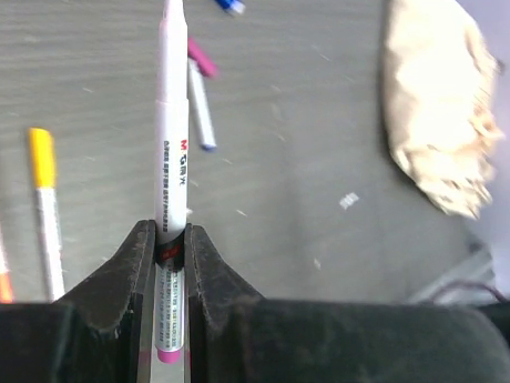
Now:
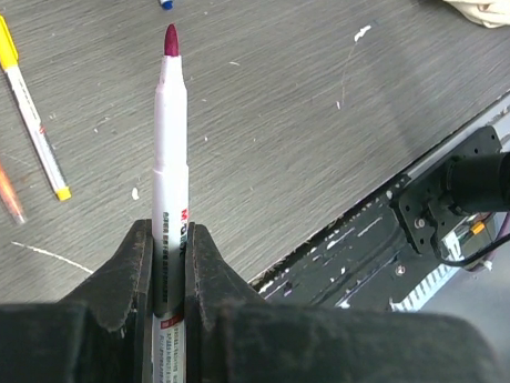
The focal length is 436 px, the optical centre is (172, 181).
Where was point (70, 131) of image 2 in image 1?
[82, 256]
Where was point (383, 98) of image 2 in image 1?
[353, 262]
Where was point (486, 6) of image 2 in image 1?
[447, 198]
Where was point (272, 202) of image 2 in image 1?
hidden
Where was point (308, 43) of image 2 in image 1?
[305, 203]
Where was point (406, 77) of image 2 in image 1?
[375, 245]
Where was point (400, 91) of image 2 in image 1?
[368, 258]
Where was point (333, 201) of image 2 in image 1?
hidden
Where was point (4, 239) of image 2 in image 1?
out of view
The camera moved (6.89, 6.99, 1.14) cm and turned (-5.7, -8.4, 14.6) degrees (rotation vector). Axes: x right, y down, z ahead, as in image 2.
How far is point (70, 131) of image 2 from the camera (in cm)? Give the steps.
Same point in image 1: (82, 256)
Lens distortion: small
Without the rotation = (82, 256) rotated by (5.7, 8.4, -14.6) degrees = (163, 223)
Disparity in x = 163 - 70 = 93 px
Pixels from centre = 163 - 172 = -9 px
Depth = (focal length * move right - pixels from centre * move ahead) / disparity = (436 * 6.89 - (-9) * 1.14) / 93 = (3004.04 - (-10.26)) / 93 = 3014.3 / 93 = 32.4 cm
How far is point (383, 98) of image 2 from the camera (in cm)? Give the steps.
Same point in image 1: (353, 262)
Lens distortion: small
Without the rotation = (353, 262) rotated by (5.7, 8.4, -14.6) degrees = (441, 163)
Disparity in y = 163 - 98 = 65 px
Pixels from centre = 163 - 181 = -18 px
Depth = (focal length * move down - pixels from centre * move ahead) / disparity = (436 * 6.99 - (-18) * 1.14) / 65 = (3047.64 - (-20.52)) / 65 = 3068.16 / 65 = 47.2 cm
